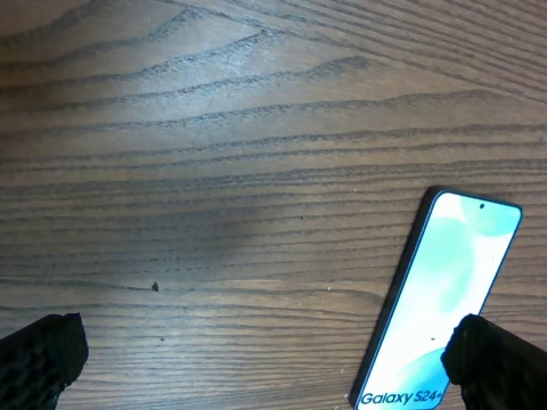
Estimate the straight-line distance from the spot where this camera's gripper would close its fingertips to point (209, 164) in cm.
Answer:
9.1

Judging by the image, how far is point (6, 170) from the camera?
0.14 meters

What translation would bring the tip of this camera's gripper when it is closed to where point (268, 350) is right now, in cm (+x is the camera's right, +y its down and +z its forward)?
(0.4, 4.9, 11.6)

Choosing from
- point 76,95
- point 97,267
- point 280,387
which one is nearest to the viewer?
point 76,95

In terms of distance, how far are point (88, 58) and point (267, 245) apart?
11.5cm

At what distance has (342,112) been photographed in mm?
182

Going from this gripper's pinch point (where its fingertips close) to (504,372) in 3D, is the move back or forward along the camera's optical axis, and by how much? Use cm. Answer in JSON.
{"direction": "back", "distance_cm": 1.8}

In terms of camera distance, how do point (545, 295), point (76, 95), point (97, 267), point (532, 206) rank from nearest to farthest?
point (76, 95) → point (97, 267) → point (532, 206) → point (545, 295)

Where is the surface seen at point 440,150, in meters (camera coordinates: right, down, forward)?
(0.093, -0.030, 0.212)

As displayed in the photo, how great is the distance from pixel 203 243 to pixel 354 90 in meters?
0.10

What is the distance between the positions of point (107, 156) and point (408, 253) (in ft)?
0.56

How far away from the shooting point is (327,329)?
222mm

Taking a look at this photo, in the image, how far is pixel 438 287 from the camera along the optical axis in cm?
23.4

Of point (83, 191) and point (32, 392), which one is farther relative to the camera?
point (83, 191)

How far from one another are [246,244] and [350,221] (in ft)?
0.19

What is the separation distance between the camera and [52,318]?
8.5 cm

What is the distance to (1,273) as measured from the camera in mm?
147

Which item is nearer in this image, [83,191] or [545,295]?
[83,191]

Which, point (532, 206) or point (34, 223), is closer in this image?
point (34, 223)

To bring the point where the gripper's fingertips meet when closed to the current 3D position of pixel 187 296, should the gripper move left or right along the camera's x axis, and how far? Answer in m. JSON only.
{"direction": "left", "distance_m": 0.036}

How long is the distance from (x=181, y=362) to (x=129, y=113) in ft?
0.42

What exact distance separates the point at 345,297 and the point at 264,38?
0.15 meters

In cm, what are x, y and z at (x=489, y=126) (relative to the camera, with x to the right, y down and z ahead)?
(12.4, -4.5, 22.0)

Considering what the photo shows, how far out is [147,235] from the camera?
16.5 centimetres

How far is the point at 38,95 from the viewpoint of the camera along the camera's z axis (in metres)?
0.13

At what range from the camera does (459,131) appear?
0.21m

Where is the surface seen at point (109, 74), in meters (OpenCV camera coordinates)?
(-0.064, -0.051, 0.140)
